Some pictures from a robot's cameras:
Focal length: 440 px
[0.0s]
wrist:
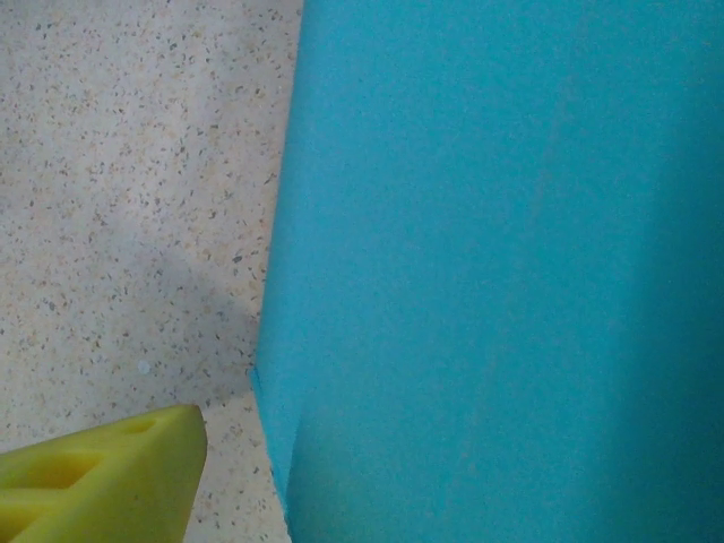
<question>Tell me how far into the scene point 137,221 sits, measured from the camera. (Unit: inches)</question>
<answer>8.9 in</answer>
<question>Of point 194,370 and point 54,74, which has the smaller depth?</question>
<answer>point 194,370</answer>
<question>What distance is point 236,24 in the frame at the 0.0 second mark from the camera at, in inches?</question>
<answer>8.7 in</answer>
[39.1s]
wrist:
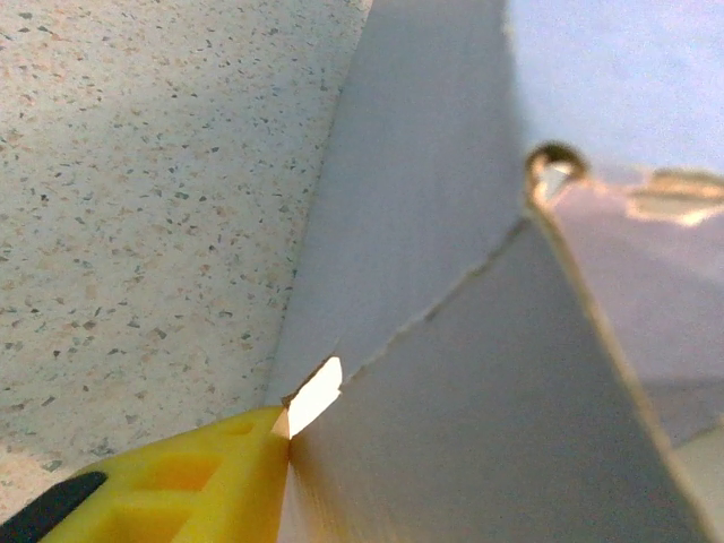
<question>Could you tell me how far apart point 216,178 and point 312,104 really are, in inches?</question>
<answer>2.7 in</answer>
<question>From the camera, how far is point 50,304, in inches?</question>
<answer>5.4 in</answer>
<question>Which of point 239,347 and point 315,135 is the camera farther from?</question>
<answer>point 315,135</answer>
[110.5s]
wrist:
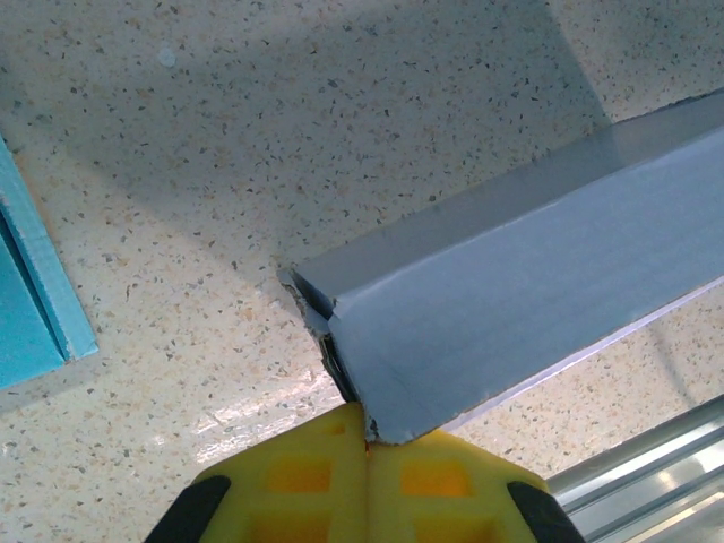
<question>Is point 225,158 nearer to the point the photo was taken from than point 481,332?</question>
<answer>no</answer>
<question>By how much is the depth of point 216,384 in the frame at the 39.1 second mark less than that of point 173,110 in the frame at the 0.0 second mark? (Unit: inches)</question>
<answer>3.3 in</answer>
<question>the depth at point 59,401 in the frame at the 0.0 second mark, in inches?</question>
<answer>9.0 in</answer>
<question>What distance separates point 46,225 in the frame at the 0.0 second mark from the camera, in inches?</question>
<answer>9.6 in</answer>
